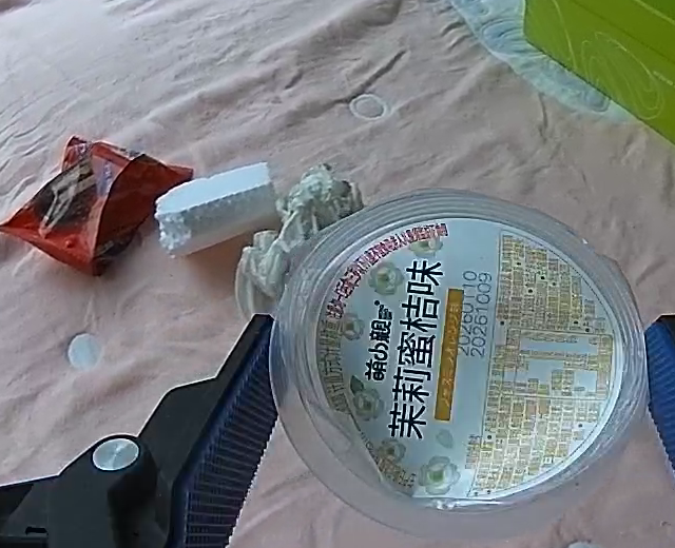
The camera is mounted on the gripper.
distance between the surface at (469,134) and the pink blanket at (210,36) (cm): 21.9
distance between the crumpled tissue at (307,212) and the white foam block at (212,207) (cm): 5.4
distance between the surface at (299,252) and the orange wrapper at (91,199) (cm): 13.4
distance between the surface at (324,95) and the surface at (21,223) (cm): 21.3
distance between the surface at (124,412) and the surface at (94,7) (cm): 37.6
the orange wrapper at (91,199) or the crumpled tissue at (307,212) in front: crumpled tissue
